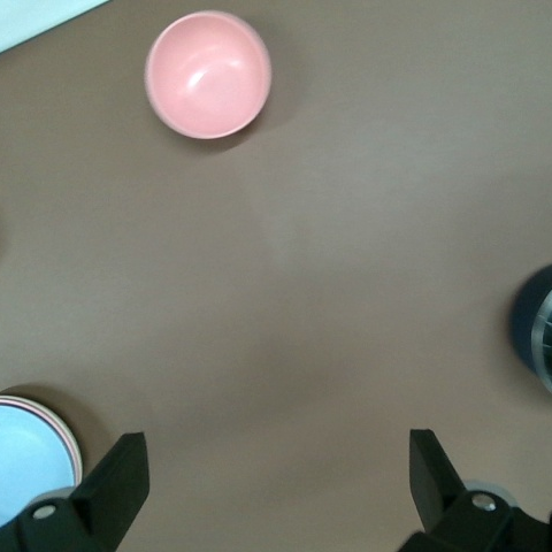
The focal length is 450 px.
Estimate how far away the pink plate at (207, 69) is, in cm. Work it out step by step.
Actual size ~ 14.2 cm
Edges: (145, 75), (270, 75)
Apparent size = 270 - 145 = 125 px
Depth = focal length * actual size / apparent size = 450 * 14.2 / 125 = 51.1 cm
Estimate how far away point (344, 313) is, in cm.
56.2
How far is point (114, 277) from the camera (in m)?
0.575
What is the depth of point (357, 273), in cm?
55.5
